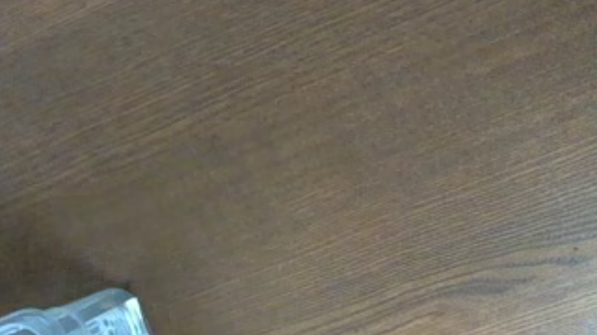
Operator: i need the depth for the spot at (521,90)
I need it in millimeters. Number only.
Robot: 361
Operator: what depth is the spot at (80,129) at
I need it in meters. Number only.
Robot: 0.441
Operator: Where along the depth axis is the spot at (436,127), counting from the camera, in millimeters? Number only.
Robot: 376
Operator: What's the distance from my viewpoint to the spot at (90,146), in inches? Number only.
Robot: 17.3
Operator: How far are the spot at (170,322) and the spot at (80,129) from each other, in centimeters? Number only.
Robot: 14.5
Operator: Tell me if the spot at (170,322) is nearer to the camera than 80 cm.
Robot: yes
